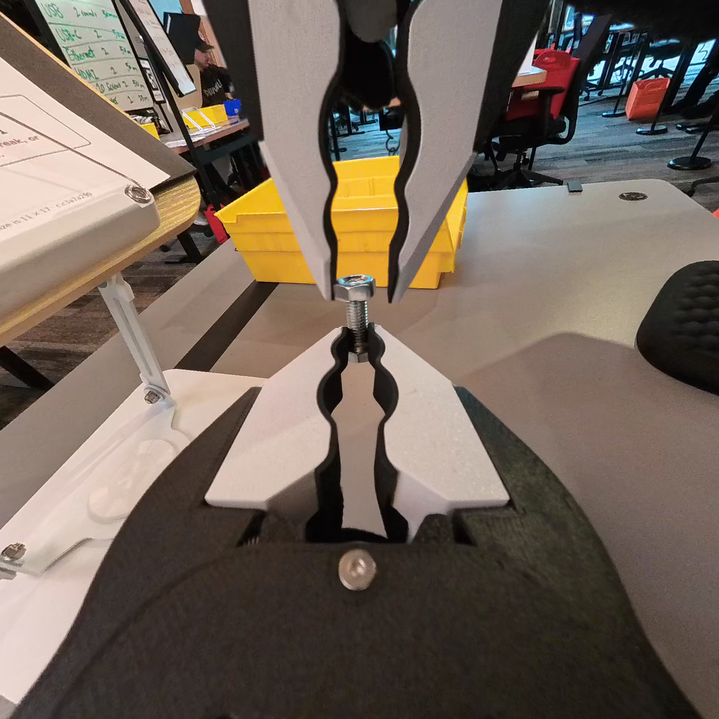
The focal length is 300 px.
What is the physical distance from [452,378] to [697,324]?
198mm

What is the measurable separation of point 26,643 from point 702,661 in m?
0.348

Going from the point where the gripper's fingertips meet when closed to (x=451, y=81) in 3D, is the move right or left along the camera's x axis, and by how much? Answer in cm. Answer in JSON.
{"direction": "right", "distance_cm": 2.8}

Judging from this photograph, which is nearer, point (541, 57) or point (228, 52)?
point (228, 52)

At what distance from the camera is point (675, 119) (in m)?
3.196

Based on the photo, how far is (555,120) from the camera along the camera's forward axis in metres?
1.784

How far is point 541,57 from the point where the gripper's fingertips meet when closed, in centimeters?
240.2

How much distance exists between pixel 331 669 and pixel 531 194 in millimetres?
672

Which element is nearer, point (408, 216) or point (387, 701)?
point (387, 701)

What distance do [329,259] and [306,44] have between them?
61mm

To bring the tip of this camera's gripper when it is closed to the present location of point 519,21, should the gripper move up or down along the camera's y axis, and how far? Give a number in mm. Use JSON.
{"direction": "up", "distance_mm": 78}

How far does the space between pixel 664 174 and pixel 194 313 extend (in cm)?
331.6

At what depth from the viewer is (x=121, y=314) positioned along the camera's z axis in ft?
0.687

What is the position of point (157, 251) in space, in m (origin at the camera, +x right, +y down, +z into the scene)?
(-1.744, -0.934, 2.600)

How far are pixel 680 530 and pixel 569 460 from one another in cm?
5.9

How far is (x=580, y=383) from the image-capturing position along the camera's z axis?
247 mm

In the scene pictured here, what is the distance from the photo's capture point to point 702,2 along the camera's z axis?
6.49 inches

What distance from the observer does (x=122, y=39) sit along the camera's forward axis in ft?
2.802

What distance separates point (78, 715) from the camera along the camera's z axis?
1.43 inches

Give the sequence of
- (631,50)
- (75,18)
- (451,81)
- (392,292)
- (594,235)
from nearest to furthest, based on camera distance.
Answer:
(451,81)
(392,292)
(594,235)
(75,18)
(631,50)

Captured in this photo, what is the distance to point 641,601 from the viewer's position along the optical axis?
0.497 ft

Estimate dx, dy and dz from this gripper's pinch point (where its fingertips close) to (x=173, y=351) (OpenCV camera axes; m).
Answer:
(-0.222, 0.006, 0.208)

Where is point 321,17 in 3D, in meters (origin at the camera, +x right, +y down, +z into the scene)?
(-0.010, -0.094, 0.083)

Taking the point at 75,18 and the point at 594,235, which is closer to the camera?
the point at 594,235

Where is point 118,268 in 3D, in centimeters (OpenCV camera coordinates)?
(-13.5, -5.1, 16.8)

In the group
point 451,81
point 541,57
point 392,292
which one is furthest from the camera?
point 541,57

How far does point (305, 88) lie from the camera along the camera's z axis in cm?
9.1
